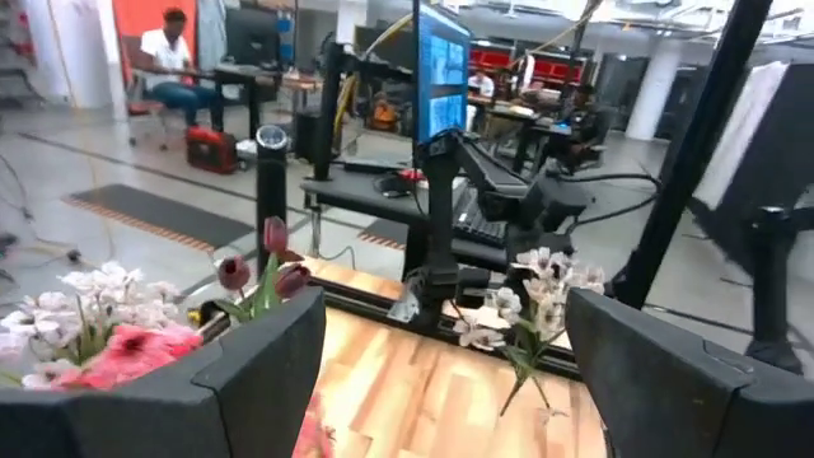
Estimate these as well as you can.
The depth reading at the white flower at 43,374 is 355 mm.
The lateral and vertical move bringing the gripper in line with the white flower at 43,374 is 330 mm left and 182 mm down.
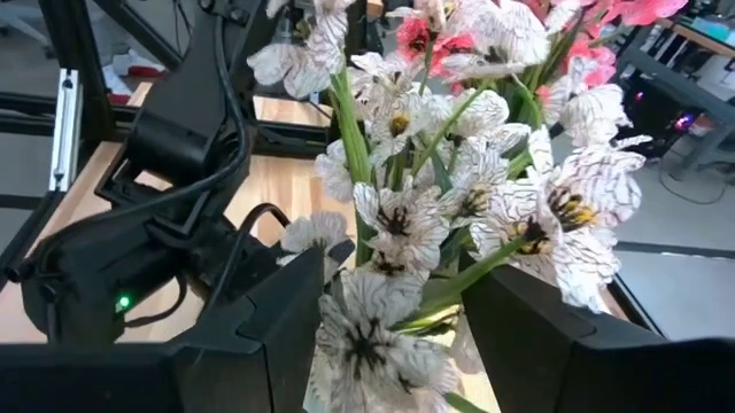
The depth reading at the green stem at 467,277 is 97 mm.
